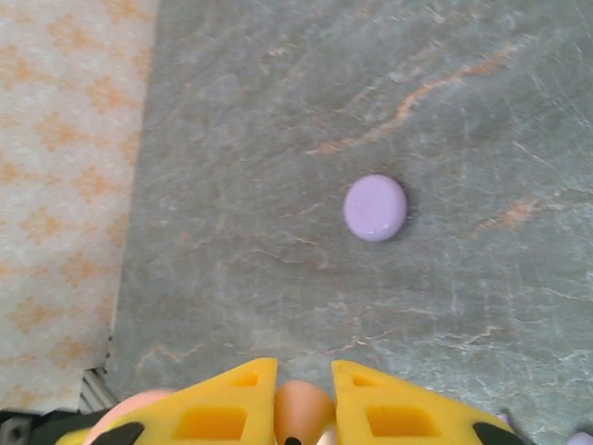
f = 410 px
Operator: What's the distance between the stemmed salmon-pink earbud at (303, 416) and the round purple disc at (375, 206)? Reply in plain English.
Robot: Measured point to point, the stemmed salmon-pink earbud at (303, 416) and the round purple disc at (375, 206) are 22.2 cm apart.
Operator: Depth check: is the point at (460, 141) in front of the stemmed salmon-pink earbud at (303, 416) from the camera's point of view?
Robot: no
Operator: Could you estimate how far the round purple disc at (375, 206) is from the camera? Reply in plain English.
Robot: Relative to the camera, the round purple disc at (375, 206) sits at a depth of 29.0 cm.
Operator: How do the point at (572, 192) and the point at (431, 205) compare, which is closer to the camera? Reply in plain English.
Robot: Weighing the point at (572, 192) against the point at (431, 205) for camera distance, the nearer is the point at (572, 192).
